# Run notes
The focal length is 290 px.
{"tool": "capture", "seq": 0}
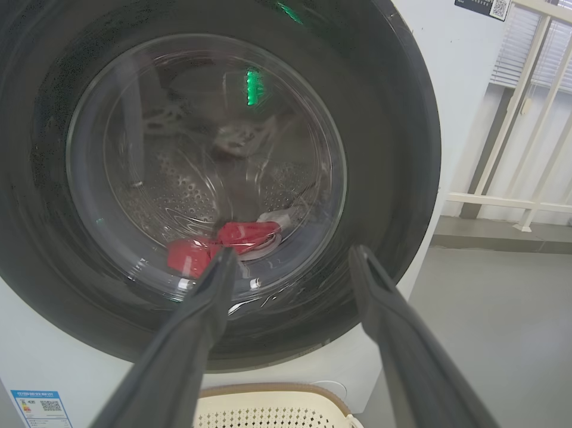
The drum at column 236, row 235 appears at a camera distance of 17.3 inches.
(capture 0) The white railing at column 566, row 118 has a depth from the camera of 51.4 inches.
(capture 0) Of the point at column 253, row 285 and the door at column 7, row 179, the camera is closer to the door at column 7, row 179.
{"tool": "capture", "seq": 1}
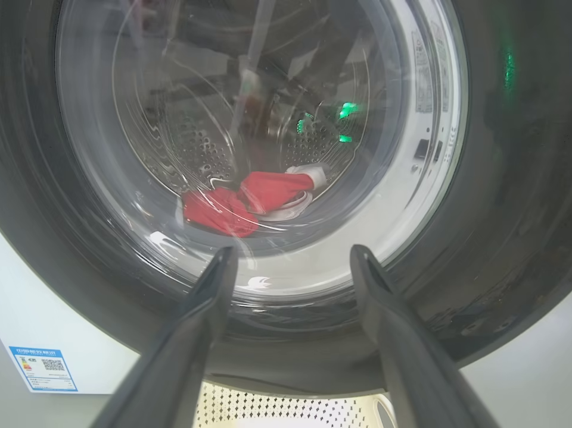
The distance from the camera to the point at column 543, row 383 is 22.8 inches.
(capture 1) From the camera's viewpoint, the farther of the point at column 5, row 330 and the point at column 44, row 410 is the point at column 44, row 410.
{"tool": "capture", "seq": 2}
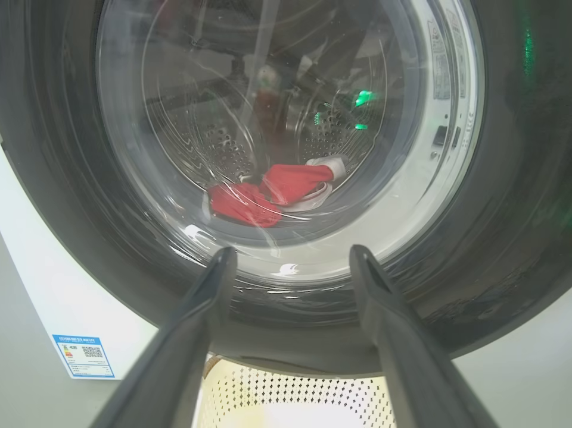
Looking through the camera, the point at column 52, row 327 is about 15.9 inches away.
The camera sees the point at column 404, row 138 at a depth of 12.4 inches.
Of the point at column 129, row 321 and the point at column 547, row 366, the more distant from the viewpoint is the point at column 547, row 366.
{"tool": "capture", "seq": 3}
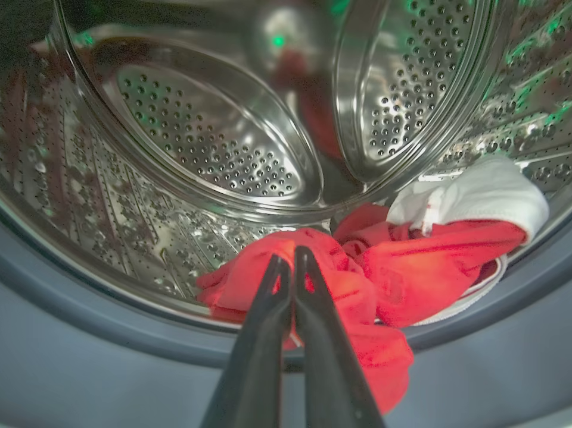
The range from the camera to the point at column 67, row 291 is 6.6 inches.
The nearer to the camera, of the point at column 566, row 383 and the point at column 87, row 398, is the point at column 566, row 383.
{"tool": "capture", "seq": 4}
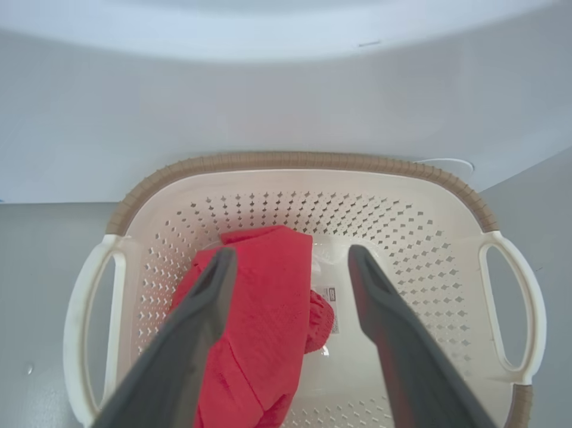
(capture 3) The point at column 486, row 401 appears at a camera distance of 5.6 inches.
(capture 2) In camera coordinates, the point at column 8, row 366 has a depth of 19.3 inches.
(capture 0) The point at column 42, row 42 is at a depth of 8.9 inches.
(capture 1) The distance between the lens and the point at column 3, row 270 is 12.4 inches.
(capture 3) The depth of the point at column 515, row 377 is 5.4 inches.
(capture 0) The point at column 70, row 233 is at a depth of 12.4 inches.
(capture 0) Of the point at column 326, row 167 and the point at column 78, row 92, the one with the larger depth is the point at column 326, row 167.
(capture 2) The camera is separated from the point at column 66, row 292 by 14.5 inches.
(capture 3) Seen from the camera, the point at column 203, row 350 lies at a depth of 7.7 inches.
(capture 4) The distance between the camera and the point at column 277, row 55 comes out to 5.6 inches.
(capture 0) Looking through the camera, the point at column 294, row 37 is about 10.1 inches away.
